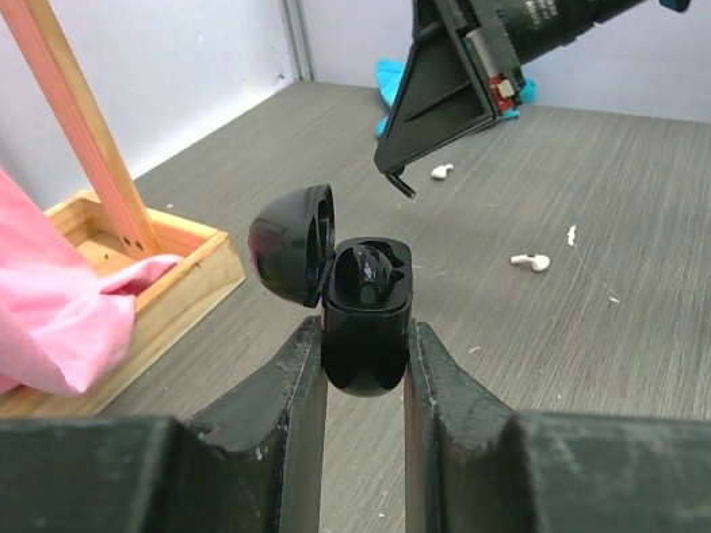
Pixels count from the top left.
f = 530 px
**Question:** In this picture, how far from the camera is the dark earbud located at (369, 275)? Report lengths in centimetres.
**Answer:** Estimated at 11.3 cm.

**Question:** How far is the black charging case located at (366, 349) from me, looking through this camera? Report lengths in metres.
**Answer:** That's 0.113 m.

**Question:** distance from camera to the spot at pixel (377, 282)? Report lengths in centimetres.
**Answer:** I'd say 11.2 cm.

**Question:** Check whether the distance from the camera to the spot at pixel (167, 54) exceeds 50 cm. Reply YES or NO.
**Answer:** YES

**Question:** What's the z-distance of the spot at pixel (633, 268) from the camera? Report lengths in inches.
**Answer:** About 17.4 in.

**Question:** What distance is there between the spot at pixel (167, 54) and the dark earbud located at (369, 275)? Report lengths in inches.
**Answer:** approx 29.4 in

